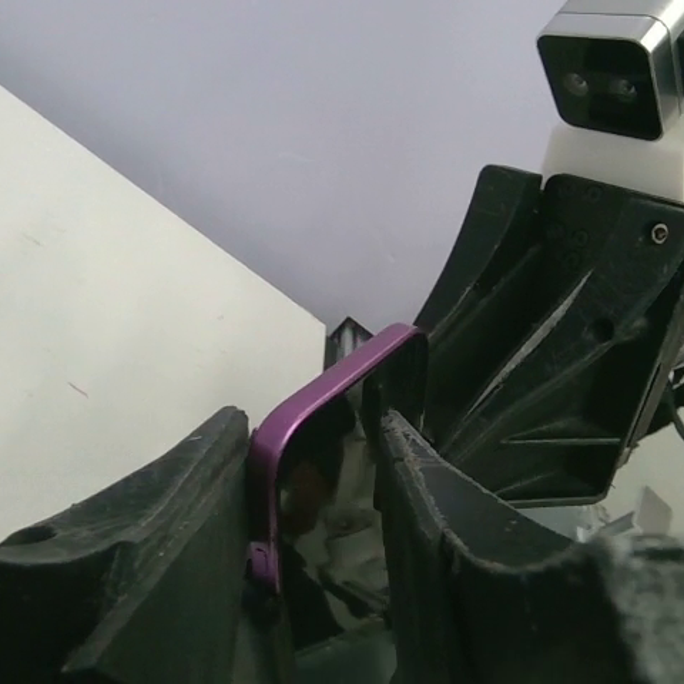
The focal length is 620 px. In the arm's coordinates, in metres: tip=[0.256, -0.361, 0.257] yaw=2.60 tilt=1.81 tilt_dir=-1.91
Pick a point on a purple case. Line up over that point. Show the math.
Purple case: pixel (349, 371)
Spot straight below the gripper: (315, 417)
Gap right in the picture ≈ -0.003 m
Gap up in the picture ≈ 0.001 m
Picture right, in the arm's axes = (cos(yaw), sin(yaw)) = (cos(2.60), sin(2.60)) = (-0.857, 0.516)
Picture up, in the arm's axes = (-sin(yaw), cos(yaw)) = (-0.516, -0.857)
Move = gap right · picture right + gap up · picture up = -0.003 · (-0.857, 0.516) + 0.001 · (-0.516, -0.857) = (0.002, -0.002) m
New position = tip + move = (0.256, -0.361) + (0.002, -0.002) = (0.258, -0.363) m
Distance to move = √(0.002² + (-0.002)²) = 0.003 m
Lined up before the move (within 0.02 m)? 0.003 < 0.02, so yes
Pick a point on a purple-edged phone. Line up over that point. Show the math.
Purple-edged phone: pixel (386, 364)
Spot straight below the gripper: (315, 417)
Gap right in the picture ≈ 0.007 m
Gap up in the picture ≈ 0.009 m
Picture right, in the arm's axes = (cos(yaw), sin(yaw)) = (cos(2.60), sin(2.60)) = (-0.857, 0.516)
Picture up, in the arm's axes = (-sin(yaw), cos(yaw)) = (-0.516, -0.857)
Move = gap right · picture right + gap up · picture up = 0.007 · (-0.857, 0.516) + 0.009 · (-0.516, -0.857) = (-0.011, -0.004) m
New position = tip + move = (0.256, -0.361) + (-0.011, -0.004) = (0.245, -0.365) m
Distance to move = √((-0.011)² + (-0.004)²) = 0.012 m
Lined up before the move (within 0.02 m)? 0.012 < 0.02, so yes
